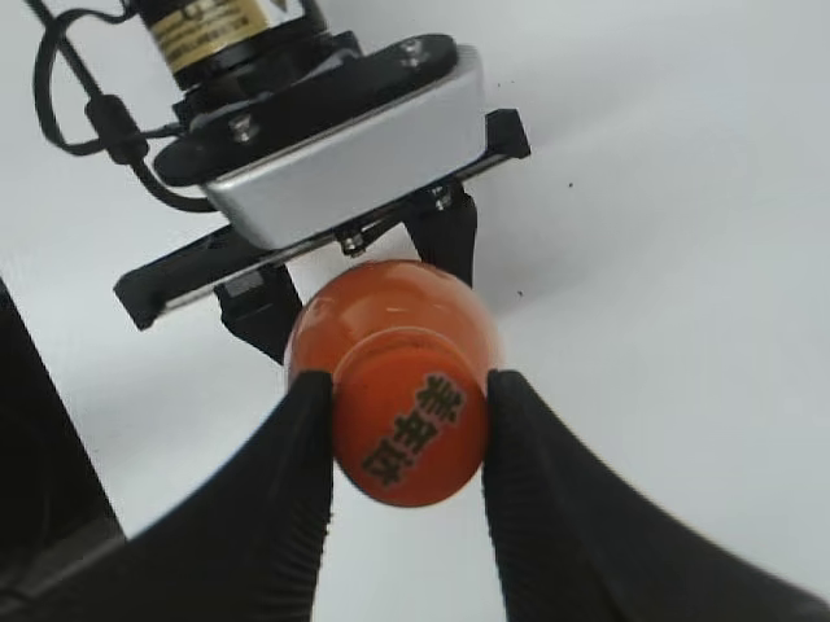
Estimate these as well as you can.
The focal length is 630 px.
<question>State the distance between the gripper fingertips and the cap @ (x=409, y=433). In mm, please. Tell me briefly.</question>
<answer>Measured at the fingertips, my distance to the cap @ (x=409, y=433) is 11 millimetres.</answer>
